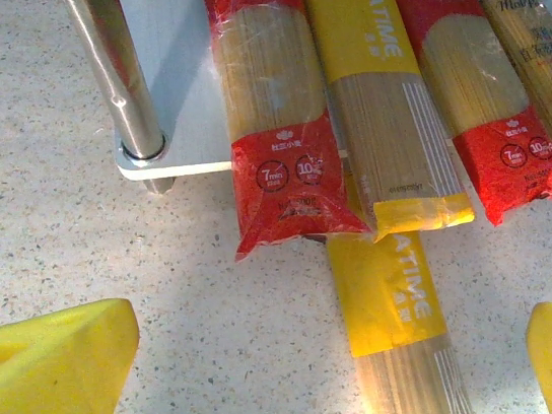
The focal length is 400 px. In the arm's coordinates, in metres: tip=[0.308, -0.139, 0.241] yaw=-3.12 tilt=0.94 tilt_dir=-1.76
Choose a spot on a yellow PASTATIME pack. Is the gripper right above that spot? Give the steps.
Yellow PASTATIME pack: at (357, 23)
Spot straight below the gripper: (248, 350)
Error right in the picture ≈ 0.059 m
Error up in the picture ≈ 0.247 m
Picture right, in the arm's axes = (cos(yaw), sin(yaw)) = (cos(-3.12), sin(-3.12)) = (-1.000, -0.022)
Picture up, in the arm's axes = (-sin(yaw), cos(yaw)) = (0.022, -1.000)
Move = error right * picture right + error up * picture up = 0.059 * (-1.000, -0.022) + 0.247 * (0.022, -1.000) = (-0.054, -0.248) m
New position = tip + move = (0.308, -0.139) + (-0.054, -0.248) = (0.254, -0.387) m
Distance to move = sqrt((-0.054)^2 + (-0.248)^2) = 0.254 m
Lined up (within 0.02 m)? 0.254 >= 0.02, so no
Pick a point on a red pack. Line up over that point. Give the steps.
Red pack: at (287, 168)
Spot straight below the gripper: (248, 350)
Error right in the picture ≈ 0.006 m
Error up in the picture ≈ 0.101 m
Picture right, in the arm's axes = (cos(yaw), sin(yaw)) = (cos(-3.12), sin(-3.12)) = (-1.000, -0.022)
Picture up, in the arm's axes = (-sin(yaw), cos(yaw)) = (0.022, -1.000)
Move = error right * picture right + error up * picture up = 0.006 * (-1.000, -0.022) + 0.101 * (0.022, -1.000) = (-0.004, -0.101) m
New position = tip + move = (0.308, -0.139) + (-0.004, -0.101) = (0.304, -0.240) m
Distance to move = sqrt((-0.004)^2 + (-0.101)^2) = 0.101 m
Lined up to begin with (within 0.02 m)? 0.101 >= 0.02, so no
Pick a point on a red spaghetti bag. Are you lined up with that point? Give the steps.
Red spaghetti bag: at (512, 163)
Spot straight below the gripper: (248, 350)
Error right in the picture ≈ 0.185 m
Error up in the picture ≈ 0.134 m
Picture right, in the arm's axes = (cos(yaw), sin(yaw)) = (cos(-3.12), sin(-3.12)) = (-1.000, -0.022)
Picture up, in the arm's axes = (-sin(yaw), cos(yaw)) = (0.022, -1.000)
Move = error right * picture right + error up * picture up = 0.185 * (-1.000, -0.022) + 0.134 * (0.022, -1.000) = (-0.182, -0.138) m
New position = tip + move = (0.308, -0.139) + (-0.182, -0.138) = (0.126, -0.277) m
Distance to move = sqrt((-0.182)^2 + (-0.138)^2) = 0.228 m
Lined up (within 0.02 m)? 0.228 >= 0.02, so no
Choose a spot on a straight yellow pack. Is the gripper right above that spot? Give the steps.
Straight yellow pack: at (409, 186)
Spot straight below the gripper: (248, 350)
Error right in the picture ≈ 0.095 m
Error up in the picture ≈ 0.106 m
Picture right, in the arm's axes = (cos(yaw), sin(yaw)) = (cos(-3.12), sin(-3.12)) = (-1.000, -0.022)
Picture up, in the arm's axes = (-sin(yaw), cos(yaw)) = (0.022, -1.000)
Move = error right * picture right + error up * picture up = 0.095 * (-1.000, -0.022) + 0.106 * (0.022, -1.000) = (-0.093, -0.108) m
New position = tip + move = (0.308, -0.139) + (-0.093, -0.108) = (0.215, -0.247) m
Distance to move = sqrt((-0.093)^2 + (-0.108)^2) = 0.143 m
Lined up (within 0.02 m)? 0.143 >= 0.02, so no
